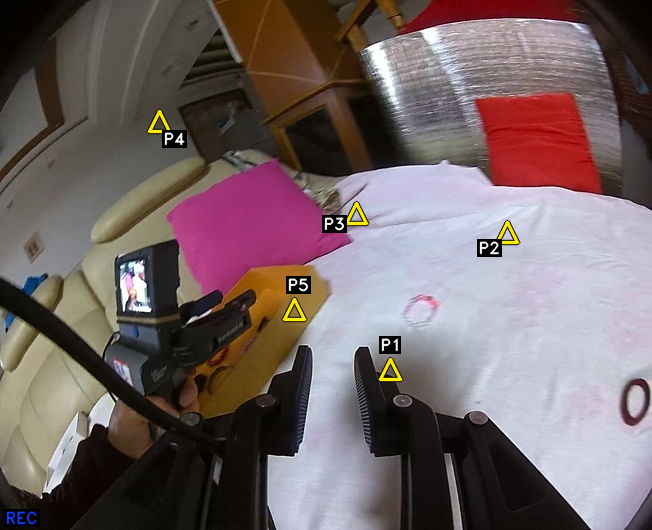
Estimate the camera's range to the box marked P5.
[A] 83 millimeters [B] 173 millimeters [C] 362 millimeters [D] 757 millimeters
[C]
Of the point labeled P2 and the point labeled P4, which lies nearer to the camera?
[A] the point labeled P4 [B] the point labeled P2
[B]
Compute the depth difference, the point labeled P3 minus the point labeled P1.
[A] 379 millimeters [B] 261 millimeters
[A]
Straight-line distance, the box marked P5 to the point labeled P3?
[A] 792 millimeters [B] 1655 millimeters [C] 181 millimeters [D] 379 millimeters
[D]
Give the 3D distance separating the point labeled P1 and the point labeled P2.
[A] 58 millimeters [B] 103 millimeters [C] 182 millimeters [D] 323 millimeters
[D]
